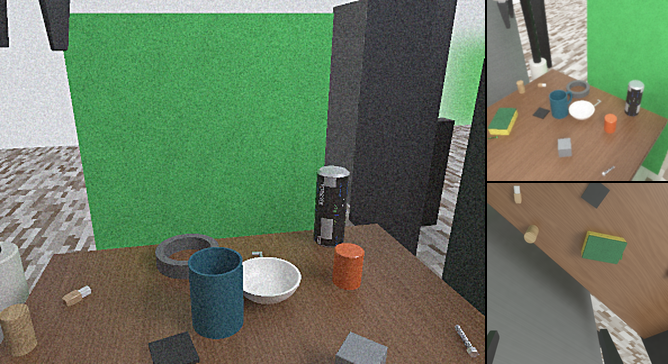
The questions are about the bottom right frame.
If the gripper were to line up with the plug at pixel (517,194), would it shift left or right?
Left, as far as I can tell.
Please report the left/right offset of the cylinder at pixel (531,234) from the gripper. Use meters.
My estimate is 0.057 meters left.
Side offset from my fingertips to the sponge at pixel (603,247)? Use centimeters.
12.6 centimeters right.
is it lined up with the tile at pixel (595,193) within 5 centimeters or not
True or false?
False
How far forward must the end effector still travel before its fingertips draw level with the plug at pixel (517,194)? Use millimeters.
Roughly 318 millimeters ahead of the tips.
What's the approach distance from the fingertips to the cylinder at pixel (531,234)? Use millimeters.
280 millimeters from the fingertips.
